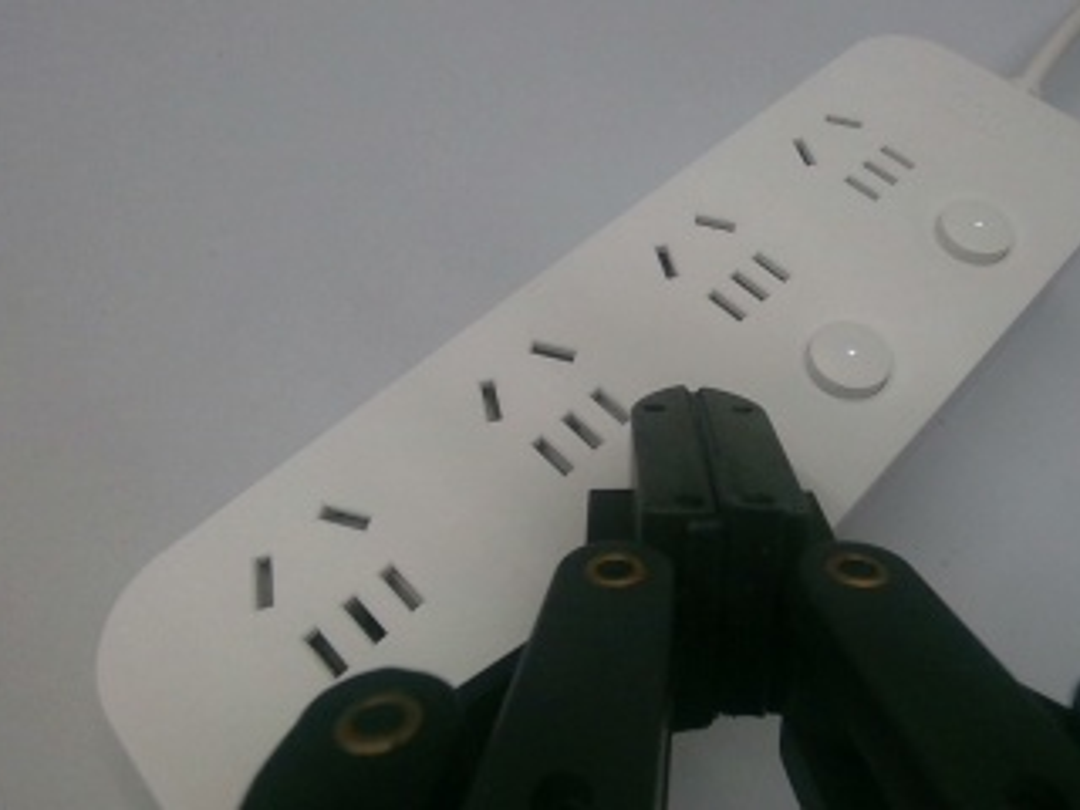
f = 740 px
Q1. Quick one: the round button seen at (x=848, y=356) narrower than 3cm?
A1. yes

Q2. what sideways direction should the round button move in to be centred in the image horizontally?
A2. left

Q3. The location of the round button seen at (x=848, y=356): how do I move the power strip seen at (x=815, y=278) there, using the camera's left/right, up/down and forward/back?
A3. 0.3cm to the right, 1.5cm down and 1.0cm back

